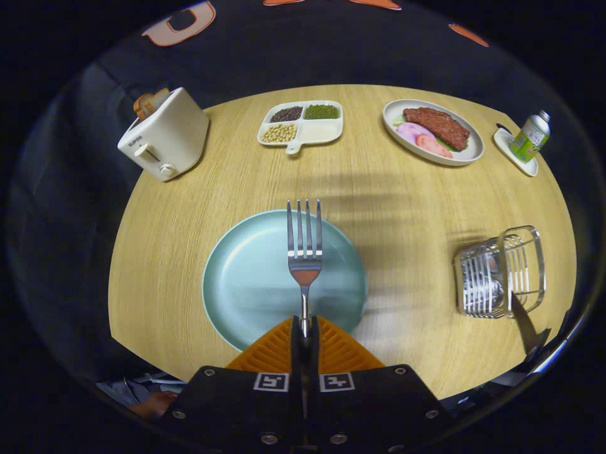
- i need the depth for the cream toaster @ (x=165, y=135)
(in centimetres) Tell me briefly.
- Approximately 29.5 cm.
- What's the depth to the point at (x=144, y=188), in centimetres? Tell me briefly.
- Roughly 43.9 cm.
- The point at (x=151, y=151) closer than 10 cm to the lens?
- no
